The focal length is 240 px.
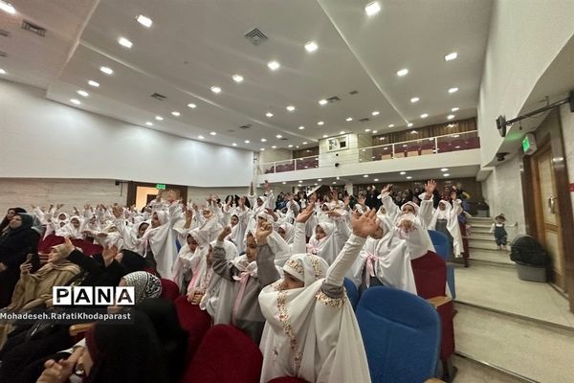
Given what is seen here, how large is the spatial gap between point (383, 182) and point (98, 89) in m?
14.7

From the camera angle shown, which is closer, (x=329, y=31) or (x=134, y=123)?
(x=329, y=31)

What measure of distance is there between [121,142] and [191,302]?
12.5m

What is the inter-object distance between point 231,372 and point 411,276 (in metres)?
1.77

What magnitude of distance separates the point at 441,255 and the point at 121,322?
3.69 metres

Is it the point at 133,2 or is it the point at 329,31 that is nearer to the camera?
the point at 133,2

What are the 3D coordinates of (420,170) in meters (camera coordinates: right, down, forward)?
(6.16, -0.95, 10.85)

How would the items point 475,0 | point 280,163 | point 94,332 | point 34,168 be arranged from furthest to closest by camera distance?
point 280,163
point 34,168
point 475,0
point 94,332

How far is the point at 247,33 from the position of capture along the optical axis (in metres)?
5.79

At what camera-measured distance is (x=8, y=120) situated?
8.61 metres

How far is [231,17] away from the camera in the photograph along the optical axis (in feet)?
17.2

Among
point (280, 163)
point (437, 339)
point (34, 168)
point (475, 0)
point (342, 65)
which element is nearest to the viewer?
point (437, 339)

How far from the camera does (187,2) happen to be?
4.79 m

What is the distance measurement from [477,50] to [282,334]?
8.63m

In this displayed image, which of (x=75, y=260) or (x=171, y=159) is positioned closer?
(x=75, y=260)

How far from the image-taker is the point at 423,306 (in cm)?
140

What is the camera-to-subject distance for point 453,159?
970 centimetres

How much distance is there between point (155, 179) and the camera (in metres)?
12.8

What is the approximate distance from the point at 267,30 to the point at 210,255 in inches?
223

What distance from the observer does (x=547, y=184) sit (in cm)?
399

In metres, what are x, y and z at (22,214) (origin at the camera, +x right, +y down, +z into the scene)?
(-3.90, 0.33, 3.47)

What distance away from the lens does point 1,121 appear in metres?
8.48

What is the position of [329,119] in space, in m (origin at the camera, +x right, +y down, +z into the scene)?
(2.15, -3.64, 11.86)
